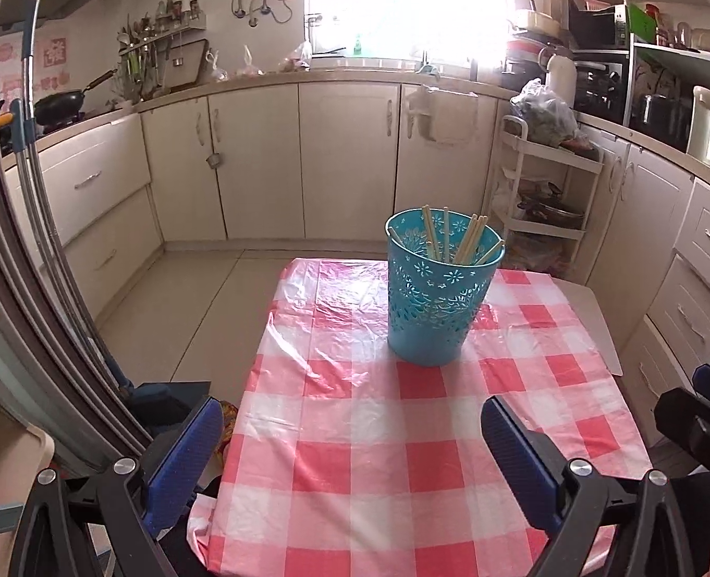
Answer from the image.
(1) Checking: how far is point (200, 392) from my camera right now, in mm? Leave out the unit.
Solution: 813
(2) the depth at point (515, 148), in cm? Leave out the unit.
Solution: 89.3
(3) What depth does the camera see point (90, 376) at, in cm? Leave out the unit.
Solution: 31.4
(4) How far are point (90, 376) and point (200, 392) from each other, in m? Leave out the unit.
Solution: 0.537
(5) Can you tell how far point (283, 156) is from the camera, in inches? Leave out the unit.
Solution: 46.0
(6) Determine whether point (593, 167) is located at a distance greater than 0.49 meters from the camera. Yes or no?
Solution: yes
